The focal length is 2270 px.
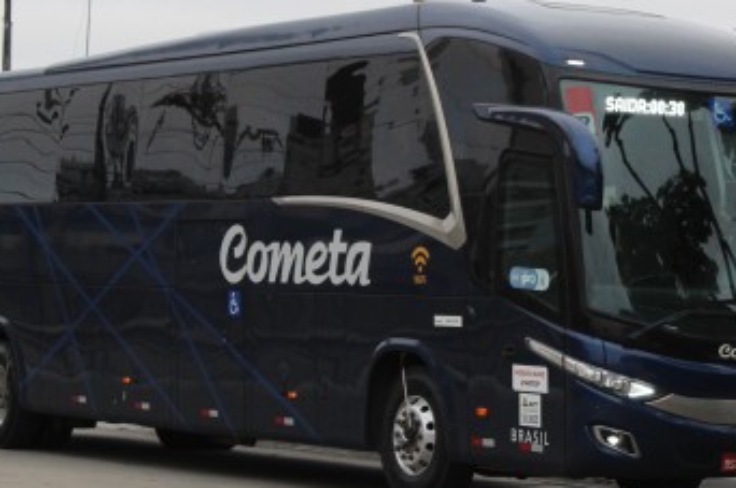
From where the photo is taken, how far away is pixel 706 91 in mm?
16354

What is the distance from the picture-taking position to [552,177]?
15.9 meters

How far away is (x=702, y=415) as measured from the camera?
1579 cm

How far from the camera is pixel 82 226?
2155cm

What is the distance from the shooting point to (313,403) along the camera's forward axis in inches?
721

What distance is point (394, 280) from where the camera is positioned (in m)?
17.3

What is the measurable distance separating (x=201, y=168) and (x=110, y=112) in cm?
182

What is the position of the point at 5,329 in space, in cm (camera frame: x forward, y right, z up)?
(2292, -367, -87)

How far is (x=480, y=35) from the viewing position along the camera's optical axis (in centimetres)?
1657

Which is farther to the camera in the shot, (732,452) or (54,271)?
(54,271)

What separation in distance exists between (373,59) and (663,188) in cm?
282

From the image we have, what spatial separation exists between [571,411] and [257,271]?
412 centimetres

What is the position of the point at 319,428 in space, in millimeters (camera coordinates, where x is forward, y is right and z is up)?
(18214, -388, -1483)

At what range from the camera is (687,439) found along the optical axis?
15741 millimetres

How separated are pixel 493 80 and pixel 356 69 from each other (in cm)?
180

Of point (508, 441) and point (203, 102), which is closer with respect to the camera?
point (508, 441)

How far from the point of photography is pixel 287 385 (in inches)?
733

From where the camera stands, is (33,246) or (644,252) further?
(33,246)

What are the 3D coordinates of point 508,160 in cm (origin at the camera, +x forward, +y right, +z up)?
(1618, 100, 60)

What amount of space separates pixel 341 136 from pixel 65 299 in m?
4.89

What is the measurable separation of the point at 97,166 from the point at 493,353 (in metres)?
6.33
